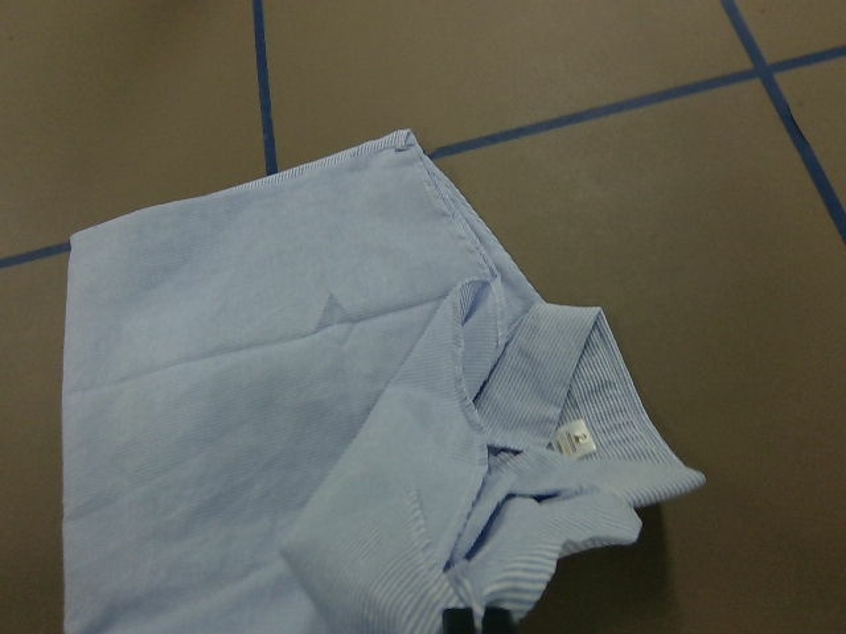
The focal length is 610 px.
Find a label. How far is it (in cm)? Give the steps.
Position in the image: (574, 441)
Edges: (556, 447), (589, 434)
Span in pixels = sqrt((589 - 556)^2 + (447 - 434)^2) = 35 px
Actual span: about 2.2 cm
Depth = focal length * actual span / span in pixels = 610 * 2.2 / 35 = 38.3 cm
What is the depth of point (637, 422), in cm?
37.9
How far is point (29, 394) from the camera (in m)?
0.47
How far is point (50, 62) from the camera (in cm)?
62.1
